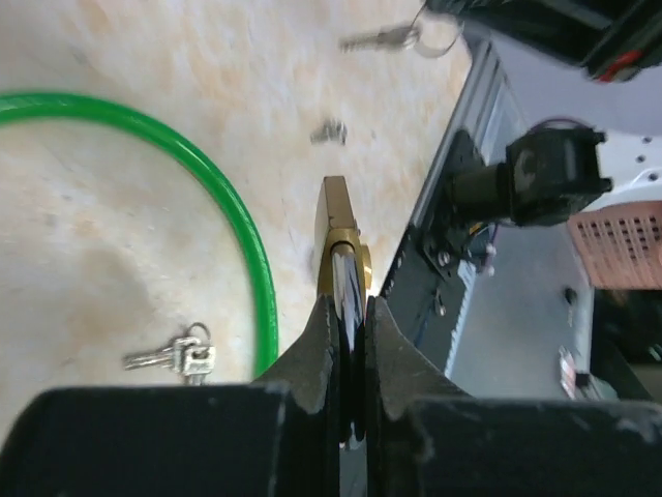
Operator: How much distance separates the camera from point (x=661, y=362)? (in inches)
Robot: Roughly 132.1 in.
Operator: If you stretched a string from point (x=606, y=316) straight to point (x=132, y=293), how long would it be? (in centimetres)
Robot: Roughly 394.5 cm.
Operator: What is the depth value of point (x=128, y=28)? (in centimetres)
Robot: Roughly 25.1 cm.
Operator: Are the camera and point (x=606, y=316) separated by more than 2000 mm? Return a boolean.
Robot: True
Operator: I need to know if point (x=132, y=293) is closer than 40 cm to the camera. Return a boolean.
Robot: True
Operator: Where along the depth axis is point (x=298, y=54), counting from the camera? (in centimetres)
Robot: Roughly 34.9 cm.
